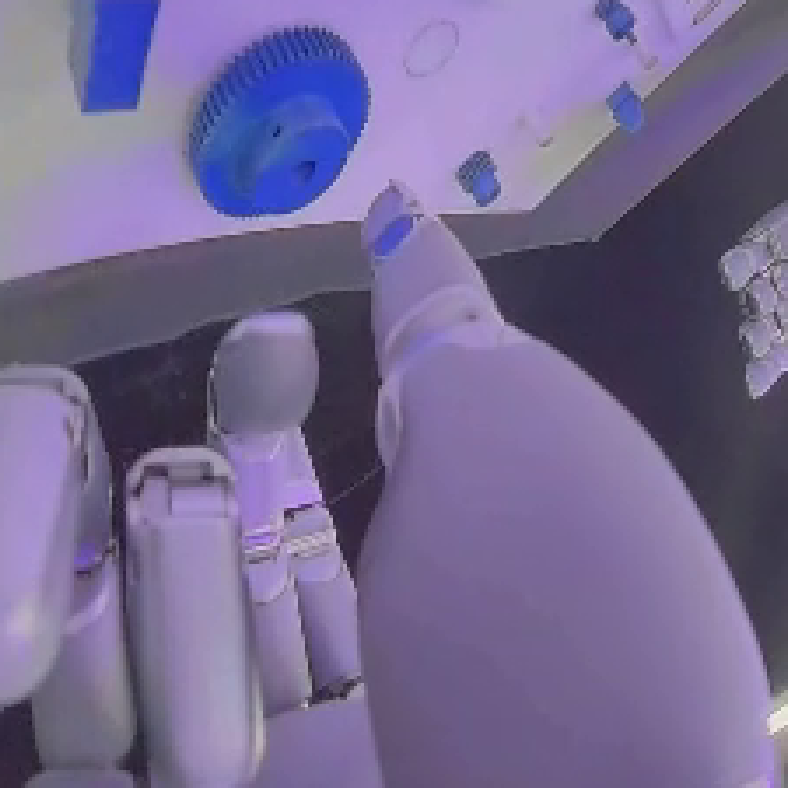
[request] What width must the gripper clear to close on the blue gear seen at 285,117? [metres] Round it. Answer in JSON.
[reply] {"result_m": 0.06}
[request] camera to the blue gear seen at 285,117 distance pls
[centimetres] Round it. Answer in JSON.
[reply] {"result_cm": 12}
